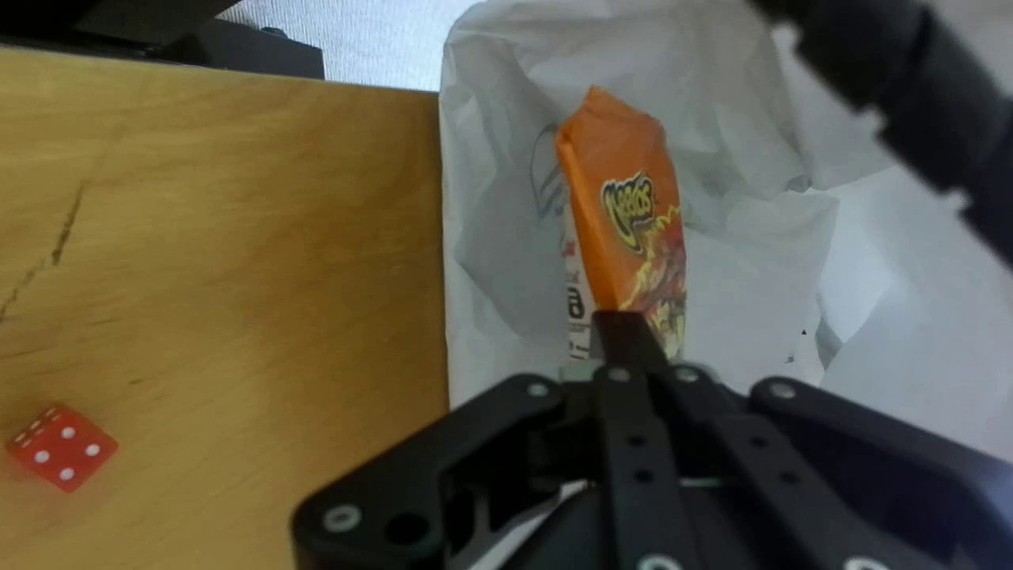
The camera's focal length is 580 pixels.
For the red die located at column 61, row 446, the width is 1.9 centimetres.
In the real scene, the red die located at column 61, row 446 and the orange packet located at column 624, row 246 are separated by 15.4 centimetres, point to point.
